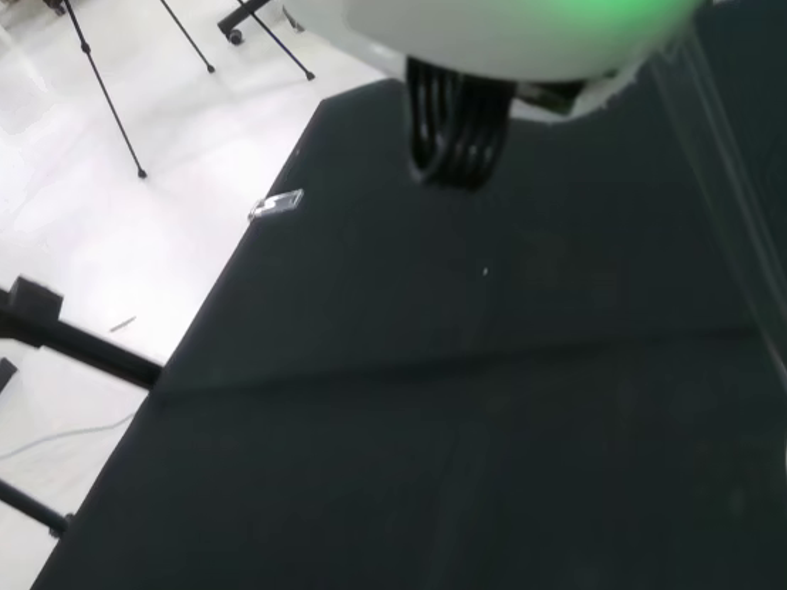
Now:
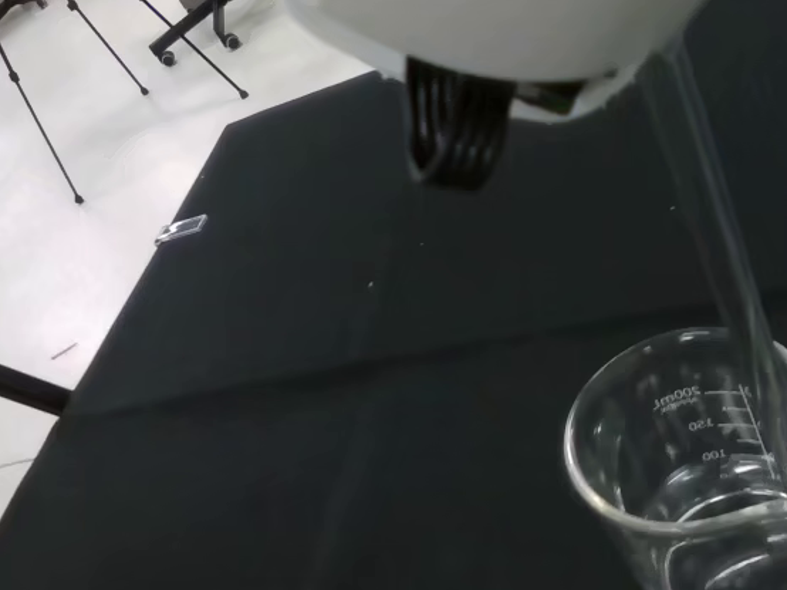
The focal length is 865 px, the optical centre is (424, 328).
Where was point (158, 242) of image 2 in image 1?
[251, 217]
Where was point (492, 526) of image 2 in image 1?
[632, 541]
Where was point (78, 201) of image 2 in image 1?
[142, 175]
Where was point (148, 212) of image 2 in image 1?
[214, 192]
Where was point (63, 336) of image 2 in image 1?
[124, 309]
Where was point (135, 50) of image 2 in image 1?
[203, 27]
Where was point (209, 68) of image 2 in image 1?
[277, 48]
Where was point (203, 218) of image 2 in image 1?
[300, 194]
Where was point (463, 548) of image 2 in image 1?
[600, 562]
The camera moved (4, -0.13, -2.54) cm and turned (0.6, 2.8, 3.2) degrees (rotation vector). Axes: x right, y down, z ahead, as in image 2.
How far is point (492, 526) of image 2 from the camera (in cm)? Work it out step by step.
In image 1: (632, 541)
Lens distortion: small
With the camera's turn undone = (632, 541) rotated by (-0.6, -2.8, -3.2) degrees = (600, 538)
Parallax in x = 600 − 492 = 108 px
Pixels from centre = 600 − 424 = 176 px
Depth = (focal length × move right − pixels from centre × move ahead) / parallax = (865 × 4 − 176 × (-2.54)) / 108 = (3460 − (-447.04)) / 108 = 3907.04 / 108 = 36.2 cm
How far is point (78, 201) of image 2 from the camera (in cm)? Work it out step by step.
In image 1: (142, 175)
Lens distortion: small
With the camera's turn undone = (142, 175) rotated by (-0.6, -2.8, -3.2) degrees = (87, 199)
Parallax in x = 87 − 78 = 9 px, too small to triangulate
Depth ≈ 291.8 cm
